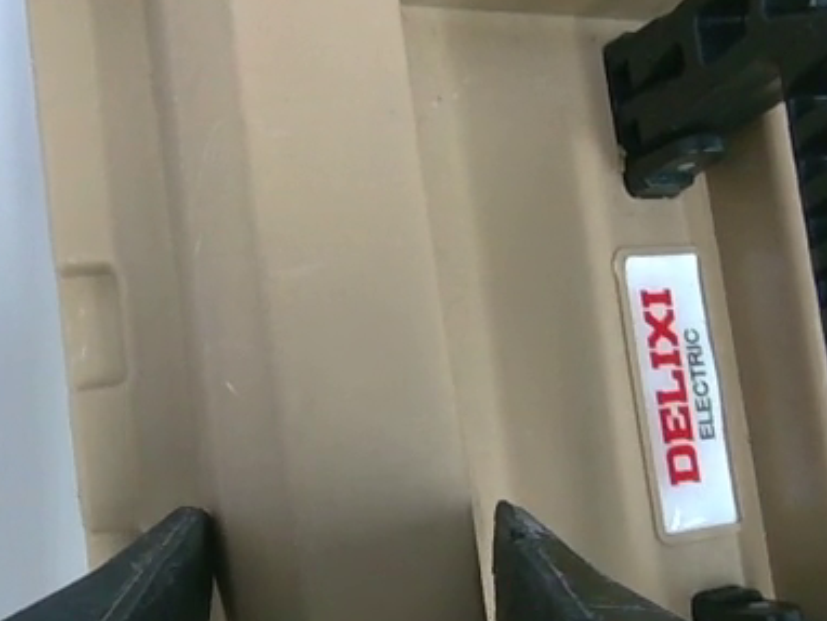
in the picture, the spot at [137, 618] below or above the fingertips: below
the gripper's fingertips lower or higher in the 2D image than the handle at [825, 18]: lower
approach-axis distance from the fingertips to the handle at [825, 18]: 7.4 cm
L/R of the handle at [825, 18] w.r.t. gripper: right
